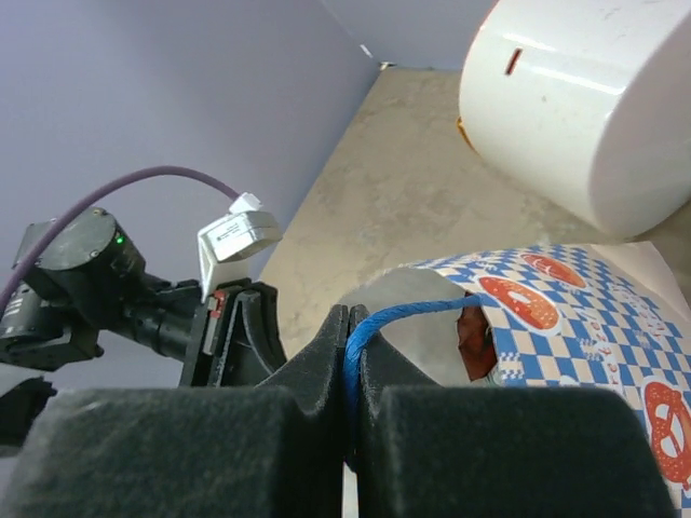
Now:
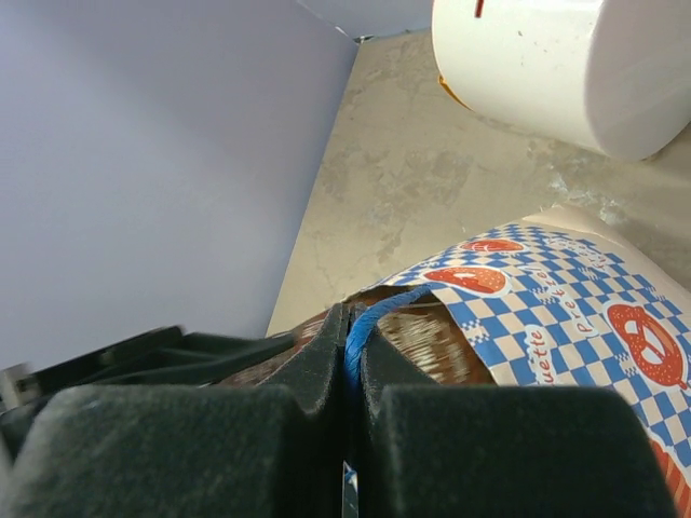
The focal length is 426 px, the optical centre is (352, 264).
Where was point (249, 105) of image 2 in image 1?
[264, 100]
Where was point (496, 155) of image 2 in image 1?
[491, 204]
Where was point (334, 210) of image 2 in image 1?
[323, 221]
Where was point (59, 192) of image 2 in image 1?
[53, 141]
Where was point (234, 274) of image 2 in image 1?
hidden
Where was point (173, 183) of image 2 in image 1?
[171, 159]
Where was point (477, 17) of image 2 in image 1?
[507, 75]
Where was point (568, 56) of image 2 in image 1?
[583, 130]
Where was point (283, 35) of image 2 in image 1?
[312, 42]
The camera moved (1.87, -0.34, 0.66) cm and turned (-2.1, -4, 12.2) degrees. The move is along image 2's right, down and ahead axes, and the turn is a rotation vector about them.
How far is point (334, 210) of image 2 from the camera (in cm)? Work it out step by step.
Match in image 1: (323, 221)
Lens distortion: small
Without the rotation = (323, 221) rotated by (2.1, 4, -12.2) degrees = (342, 209)
Disparity in x = 342 - 334 = 8 px, too small to triangulate
Depth ≈ 85.3 cm
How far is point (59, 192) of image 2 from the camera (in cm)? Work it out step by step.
Match in image 1: (53, 141)
Lens distortion: small
Without the rotation = (53, 141) rotated by (2.1, 4, -12.2) degrees = (73, 191)
Disparity in x = 73 - 59 = 14 px
Pixels from centre = 73 - 352 = -279 px
Depth = (focal length × move right - pixels from centre × move ahead) / disparity = (426 × 1.87 - (-279) × 0.66) / 14 = (796.62 - (-184.14)) / 14 = 980.76 / 14 = 70.1 cm
